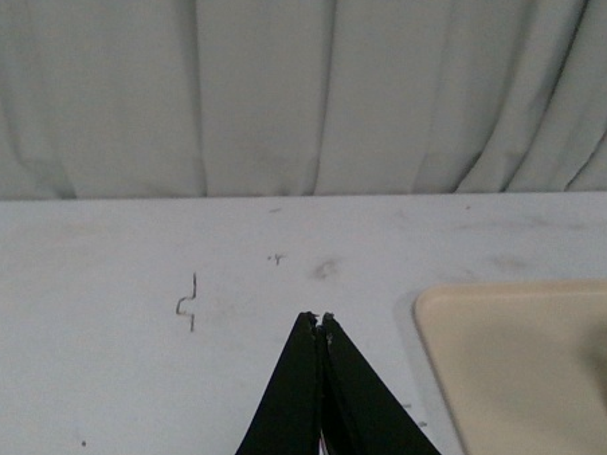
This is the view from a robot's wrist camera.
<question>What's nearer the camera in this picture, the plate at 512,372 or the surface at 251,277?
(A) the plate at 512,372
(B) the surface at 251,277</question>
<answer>A</answer>
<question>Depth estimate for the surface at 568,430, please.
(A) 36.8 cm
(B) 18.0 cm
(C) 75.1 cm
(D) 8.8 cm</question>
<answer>A</answer>
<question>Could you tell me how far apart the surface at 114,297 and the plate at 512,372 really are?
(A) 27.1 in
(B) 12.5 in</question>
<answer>B</answer>
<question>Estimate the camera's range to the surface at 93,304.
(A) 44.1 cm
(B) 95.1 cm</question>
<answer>A</answer>
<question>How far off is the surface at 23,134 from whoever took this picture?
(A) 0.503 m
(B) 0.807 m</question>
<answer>A</answer>
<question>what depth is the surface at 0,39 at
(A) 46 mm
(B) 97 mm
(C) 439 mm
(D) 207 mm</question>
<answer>C</answer>
